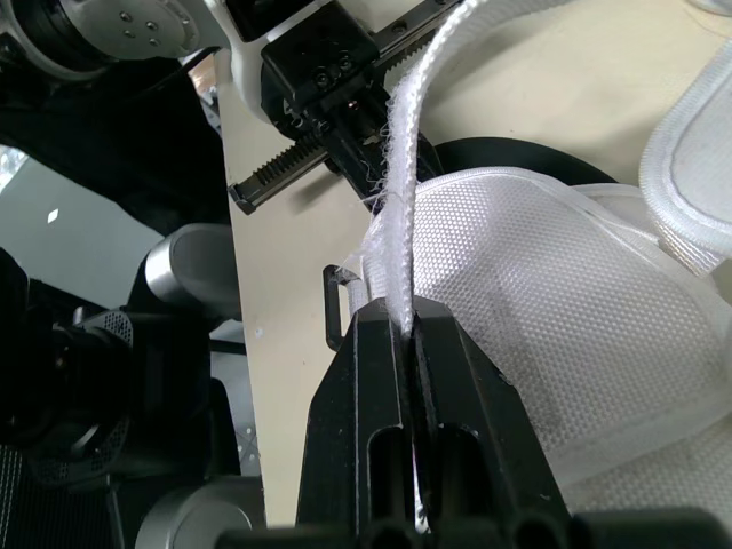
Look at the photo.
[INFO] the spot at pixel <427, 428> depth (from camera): 2.6 inches.
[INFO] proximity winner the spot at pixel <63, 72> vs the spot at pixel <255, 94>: The spot at pixel <255, 94>.
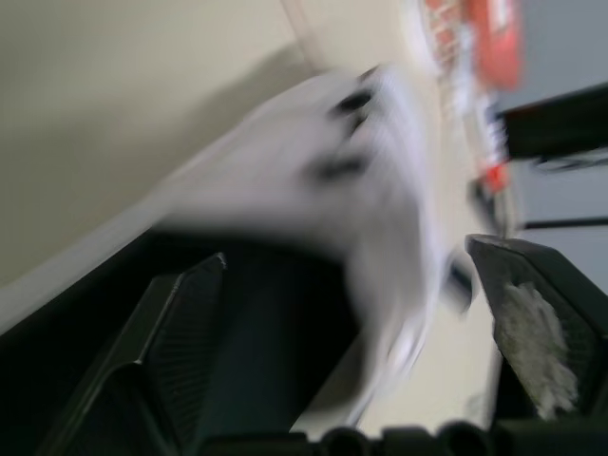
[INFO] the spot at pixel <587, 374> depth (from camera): 2.4 inches.
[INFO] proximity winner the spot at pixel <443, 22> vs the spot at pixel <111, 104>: The spot at pixel <111, 104>.
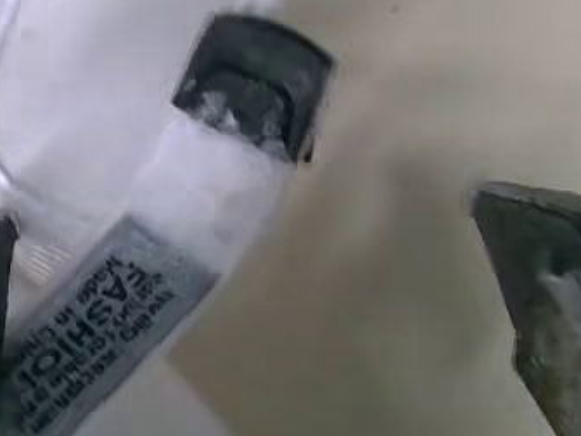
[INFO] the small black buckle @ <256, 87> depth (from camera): 3.5 inches.
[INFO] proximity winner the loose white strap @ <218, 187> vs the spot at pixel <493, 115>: The loose white strap @ <218, 187>.
